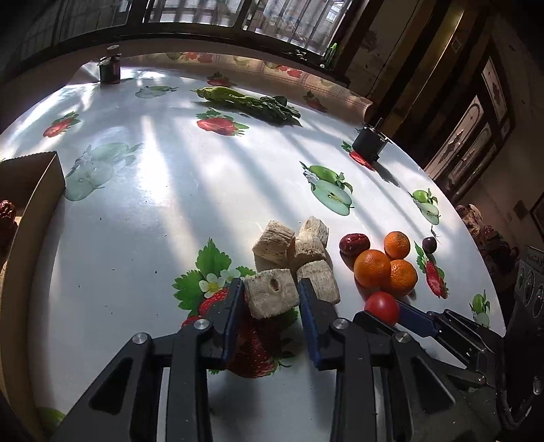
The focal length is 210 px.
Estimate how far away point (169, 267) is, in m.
0.124
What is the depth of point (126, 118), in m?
0.210
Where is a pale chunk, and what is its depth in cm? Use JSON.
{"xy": [271, 290], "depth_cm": 11.1}
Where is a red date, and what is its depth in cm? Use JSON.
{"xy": [352, 244], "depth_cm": 17.5}
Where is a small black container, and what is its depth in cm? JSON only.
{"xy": [369, 143], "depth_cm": 35.6}
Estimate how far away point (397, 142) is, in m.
1.115
